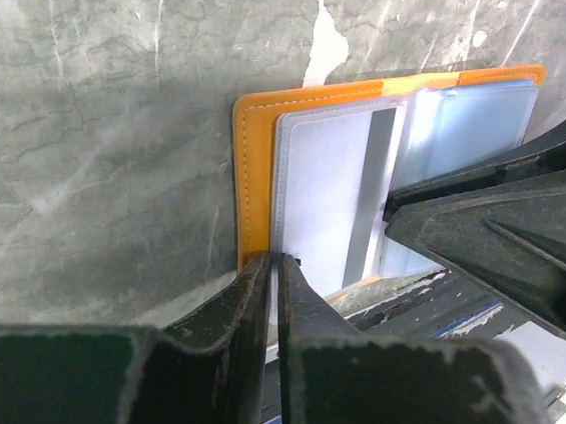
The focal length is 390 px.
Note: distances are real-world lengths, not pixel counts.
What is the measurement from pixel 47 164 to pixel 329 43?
3.60 inches

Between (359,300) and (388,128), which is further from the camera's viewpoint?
(359,300)

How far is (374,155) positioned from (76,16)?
0.106 meters

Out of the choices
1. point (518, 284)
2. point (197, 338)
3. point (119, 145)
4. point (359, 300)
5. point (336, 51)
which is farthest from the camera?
point (359, 300)

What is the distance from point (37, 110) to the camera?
96mm

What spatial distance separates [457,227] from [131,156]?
0.392 feet

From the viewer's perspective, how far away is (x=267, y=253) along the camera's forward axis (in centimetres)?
14.3

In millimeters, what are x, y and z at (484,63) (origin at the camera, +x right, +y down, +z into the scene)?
(90, -67, 174)

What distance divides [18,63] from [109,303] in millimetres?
77

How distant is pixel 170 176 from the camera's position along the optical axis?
12.2 cm

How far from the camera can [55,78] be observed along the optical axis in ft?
0.311

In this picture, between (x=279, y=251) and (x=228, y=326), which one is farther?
(x=279, y=251)

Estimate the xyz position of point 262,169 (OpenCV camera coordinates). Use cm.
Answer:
(-0.7, -1.4, 13.2)

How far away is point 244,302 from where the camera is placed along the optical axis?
0.311 ft

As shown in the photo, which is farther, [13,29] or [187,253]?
[187,253]

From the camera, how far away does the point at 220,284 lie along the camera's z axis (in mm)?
153

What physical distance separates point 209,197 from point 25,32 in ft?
0.215

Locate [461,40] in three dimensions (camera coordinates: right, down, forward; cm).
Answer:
(7.3, -7.1, 16.0)

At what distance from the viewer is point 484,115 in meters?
0.168

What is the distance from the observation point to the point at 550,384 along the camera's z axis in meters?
0.661

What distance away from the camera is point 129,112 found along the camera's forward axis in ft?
0.351

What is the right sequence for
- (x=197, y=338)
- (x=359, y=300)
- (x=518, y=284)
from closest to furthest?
1. (x=197, y=338)
2. (x=518, y=284)
3. (x=359, y=300)

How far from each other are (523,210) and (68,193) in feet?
0.499
